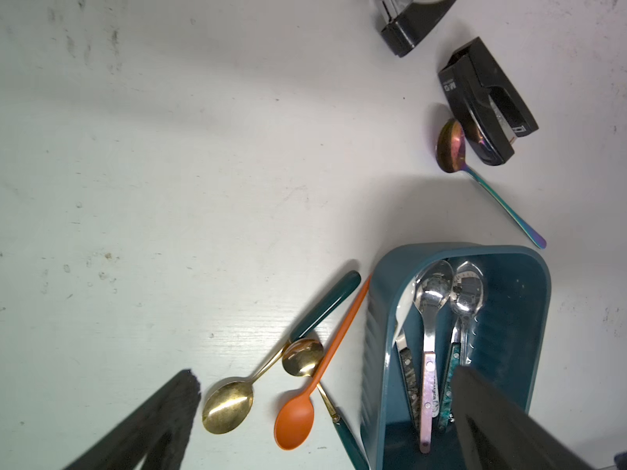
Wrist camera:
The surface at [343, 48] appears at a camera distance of 0.21 metres.
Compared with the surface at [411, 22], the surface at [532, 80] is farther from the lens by 0.06 metres.
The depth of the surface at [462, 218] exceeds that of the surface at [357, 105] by 0.05 metres.
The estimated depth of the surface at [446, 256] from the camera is 0.19 metres.
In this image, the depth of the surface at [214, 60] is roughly 0.19 metres.
